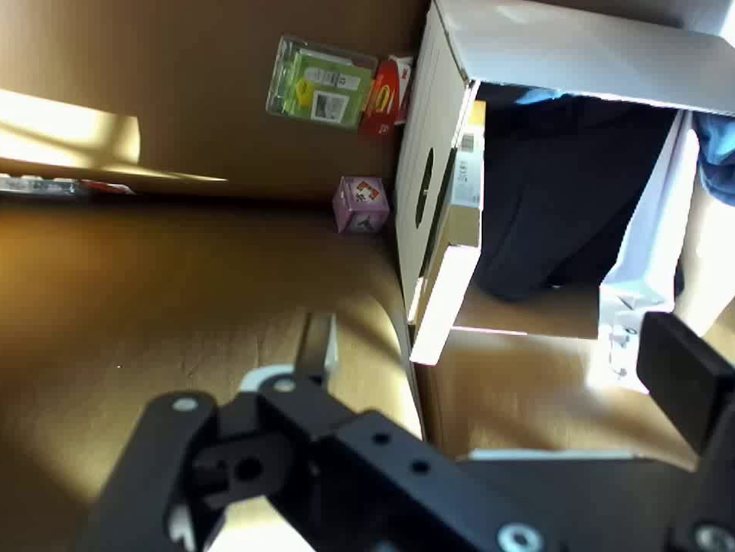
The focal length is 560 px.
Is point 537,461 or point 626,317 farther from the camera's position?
point 626,317

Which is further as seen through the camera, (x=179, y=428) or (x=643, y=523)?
(x=179, y=428)

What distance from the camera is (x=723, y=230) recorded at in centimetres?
64.0

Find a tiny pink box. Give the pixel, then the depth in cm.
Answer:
[361,202], 80.4 cm

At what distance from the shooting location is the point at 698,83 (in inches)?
22.20

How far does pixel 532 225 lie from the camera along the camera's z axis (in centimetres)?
64.6

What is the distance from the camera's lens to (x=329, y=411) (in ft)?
0.351

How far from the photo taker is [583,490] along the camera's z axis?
8.8 centimetres

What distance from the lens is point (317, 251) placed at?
0.790 meters

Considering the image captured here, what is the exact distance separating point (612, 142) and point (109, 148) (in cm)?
60.4

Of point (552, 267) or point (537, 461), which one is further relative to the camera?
point (552, 267)

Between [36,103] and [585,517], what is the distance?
2.523ft

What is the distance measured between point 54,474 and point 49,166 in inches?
15.66

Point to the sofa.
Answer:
(160, 307)

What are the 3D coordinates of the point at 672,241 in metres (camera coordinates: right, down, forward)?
(0.289, -0.033, 0.525)

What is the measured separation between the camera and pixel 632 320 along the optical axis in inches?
21.38

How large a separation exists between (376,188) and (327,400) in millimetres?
727

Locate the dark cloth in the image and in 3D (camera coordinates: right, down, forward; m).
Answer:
(557, 191), at (0.214, -0.095, 0.625)

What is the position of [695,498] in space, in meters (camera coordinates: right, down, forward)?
(0.045, 0.030, 0.075)

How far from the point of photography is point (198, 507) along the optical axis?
0.100 metres
